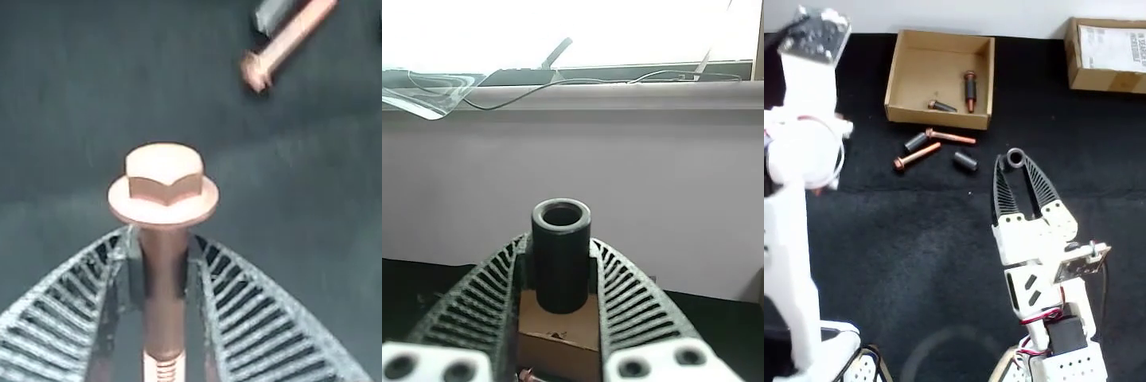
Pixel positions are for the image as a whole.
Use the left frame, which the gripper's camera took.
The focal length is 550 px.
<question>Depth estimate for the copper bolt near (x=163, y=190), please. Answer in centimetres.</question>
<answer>11.3 cm from the camera.</answer>
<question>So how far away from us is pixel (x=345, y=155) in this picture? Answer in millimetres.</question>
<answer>Depth: 319 mm.</answer>
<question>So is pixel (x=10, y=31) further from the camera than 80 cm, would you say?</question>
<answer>No</answer>
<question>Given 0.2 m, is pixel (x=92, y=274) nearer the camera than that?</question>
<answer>Yes</answer>
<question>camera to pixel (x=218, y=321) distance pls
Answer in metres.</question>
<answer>The camera is 0.103 m from pixel (x=218, y=321).</answer>
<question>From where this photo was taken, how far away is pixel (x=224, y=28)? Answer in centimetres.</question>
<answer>Approximately 33.6 cm.</answer>
